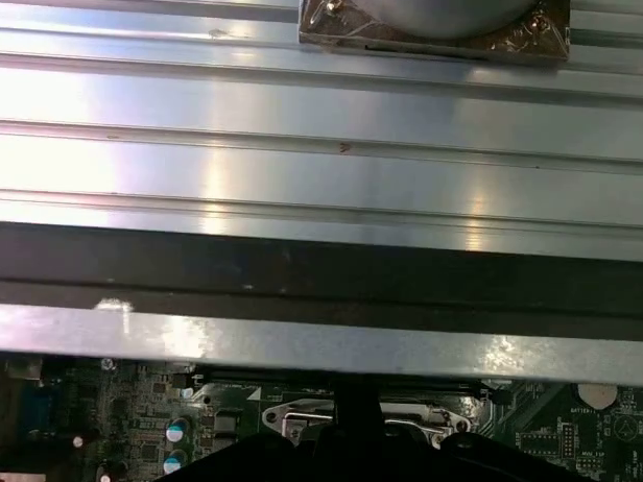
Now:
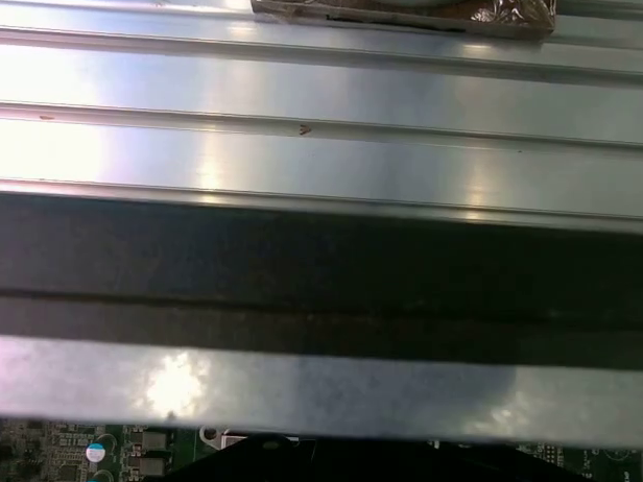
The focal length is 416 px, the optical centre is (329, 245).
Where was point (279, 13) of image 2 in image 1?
[323, 44]
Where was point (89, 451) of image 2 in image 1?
[168, 432]
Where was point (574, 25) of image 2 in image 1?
[585, 53]
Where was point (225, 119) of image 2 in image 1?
[273, 139]
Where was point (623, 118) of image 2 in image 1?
[629, 137]
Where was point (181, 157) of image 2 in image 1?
[234, 173]
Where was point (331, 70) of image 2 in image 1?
[367, 95]
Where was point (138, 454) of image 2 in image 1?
[208, 435]
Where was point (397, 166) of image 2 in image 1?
[426, 181]
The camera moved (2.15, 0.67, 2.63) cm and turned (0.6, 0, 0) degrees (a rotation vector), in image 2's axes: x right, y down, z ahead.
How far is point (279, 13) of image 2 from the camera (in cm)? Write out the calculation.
Match in image 1: (323, 44)
Lens distortion: small
Corrected for the turn = (323, 44) rotated by (-0.6, 0, 0) degrees = (323, 49)
Parallax in x = 323 − 279 = 44 px
Pixels from centre = 323 − 329 = -6 px
Depth = (focal length × move right − pixels from centre × move ahead) / parallax = (416 × 2.15 − (-6) × 2.63) / 44 = (894.4 − (-15.78)) / 44 = 910.18 / 44 = 20.7 cm
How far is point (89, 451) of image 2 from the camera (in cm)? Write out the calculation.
Match in image 1: (168, 432)
Lens distortion: small
Corrected for the turn = (168, 432) rotated by (-0.6, 0, 0) degrees = (167, 437)
Parallax in x = 167 − 89 = 78 px
Pixels from centre = 167 − 329 = -162 px
Depth = (focal length × move right − pixels from centre × move ahead) / parallax = (416 × 2.15 − (-162) × 2.63) / 78 = (894.4 − (-426.06)) / 78 = 1320.46 / 78 = 16.9 cm
